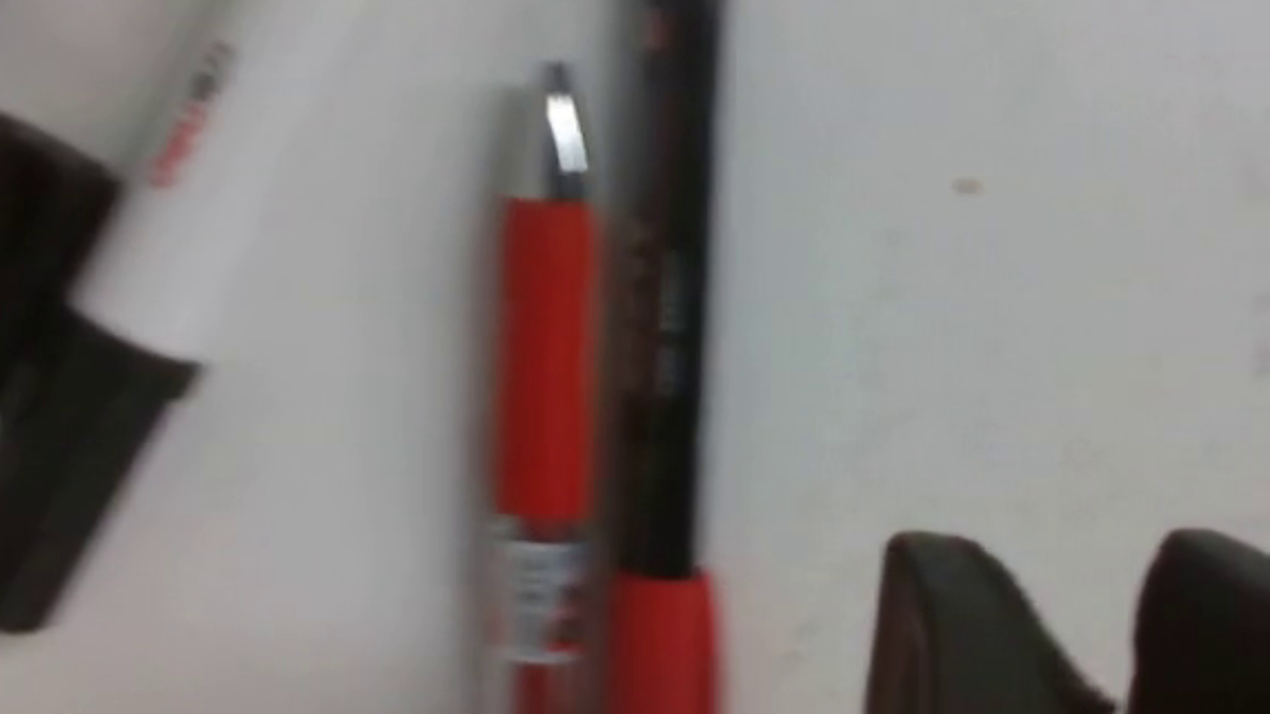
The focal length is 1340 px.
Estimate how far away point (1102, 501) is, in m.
0.172
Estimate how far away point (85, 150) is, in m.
0.148
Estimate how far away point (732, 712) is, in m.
0.172
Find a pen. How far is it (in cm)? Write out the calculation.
Position in the image: (537, 563)
Edge pixels: (493, 466), (587, 469)
Span in pixels = √((587 - 493)² + (469 - 466)²) = 94 px
True span ≈ 1.1 cm
Distance = focal length × true span / span in pixels = 1340 × 1.1 / 94 = 15.7 cm
